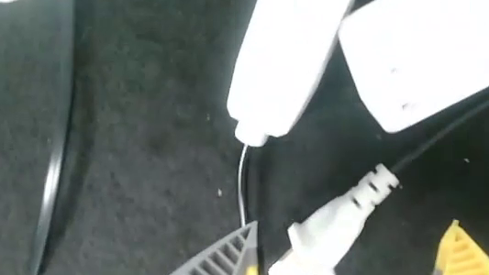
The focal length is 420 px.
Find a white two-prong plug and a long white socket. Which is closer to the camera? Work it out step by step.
White two-prong plug: pixel (321, 236), depth ≈ 12.9 cm
Long white socket: pixel (294, 43), depth ≈ 10.6 cm
Comparison: 10.6 < 12.9
Closer: long white socket
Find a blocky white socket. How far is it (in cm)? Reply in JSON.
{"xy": [454, 38], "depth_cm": 10.4}
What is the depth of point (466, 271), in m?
0.100
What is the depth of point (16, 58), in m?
0.151
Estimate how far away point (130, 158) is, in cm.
15.1
